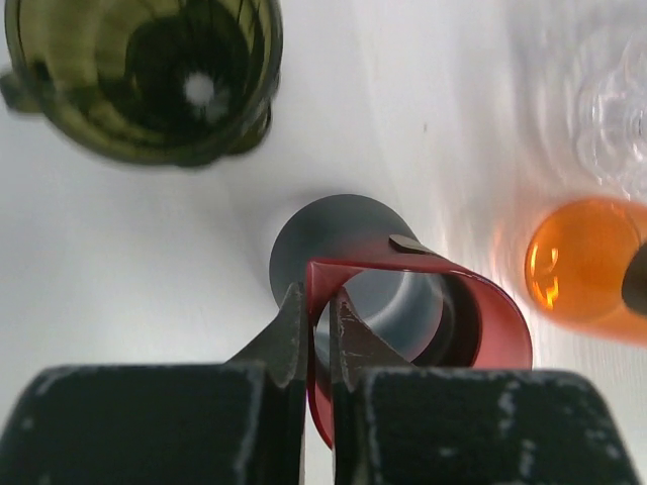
Where along the depth axis is pixel (149,248), counting from the camera? Tell me briefly. About 9.6 inches from the camera.
At what distance from the camera does pixel (300,409) appear? Tell me briefly. 1.9 inches from the camera.
How long would a straight line from pixel (414,413) to pixel (537,46) be? Tell me briefly. Looks like 11.0 inches.
